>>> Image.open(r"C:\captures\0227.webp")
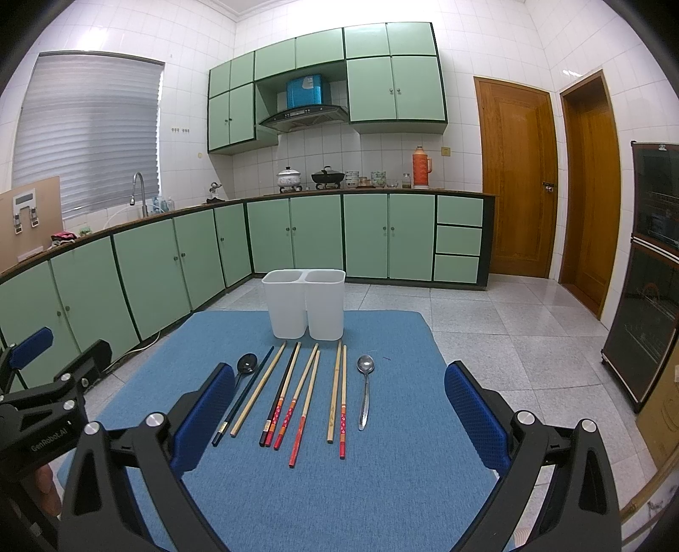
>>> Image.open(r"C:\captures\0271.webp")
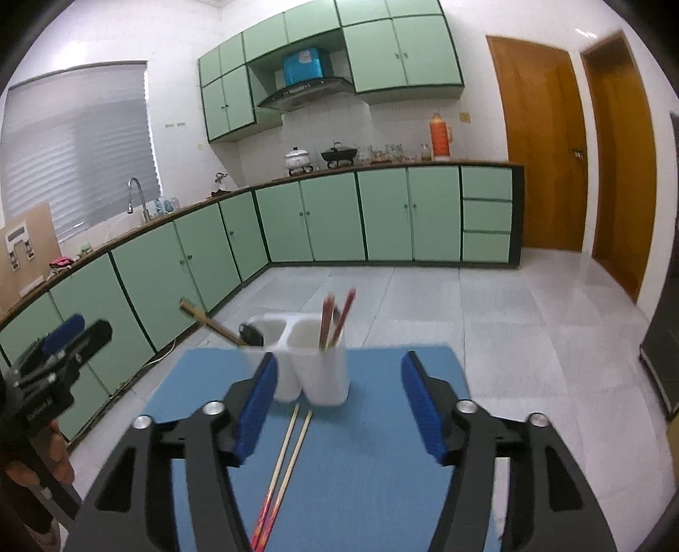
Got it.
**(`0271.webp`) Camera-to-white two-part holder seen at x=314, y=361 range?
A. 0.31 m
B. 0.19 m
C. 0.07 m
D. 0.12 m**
A

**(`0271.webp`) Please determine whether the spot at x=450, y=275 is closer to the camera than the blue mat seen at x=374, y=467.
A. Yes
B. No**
B

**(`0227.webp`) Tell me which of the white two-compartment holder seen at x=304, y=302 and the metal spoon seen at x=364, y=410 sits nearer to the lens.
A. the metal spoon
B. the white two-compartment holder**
A

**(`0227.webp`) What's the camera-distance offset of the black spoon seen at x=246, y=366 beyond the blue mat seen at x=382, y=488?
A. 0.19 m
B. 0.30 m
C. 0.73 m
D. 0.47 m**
A

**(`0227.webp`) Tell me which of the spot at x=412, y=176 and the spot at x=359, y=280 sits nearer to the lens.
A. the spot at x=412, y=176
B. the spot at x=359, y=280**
A

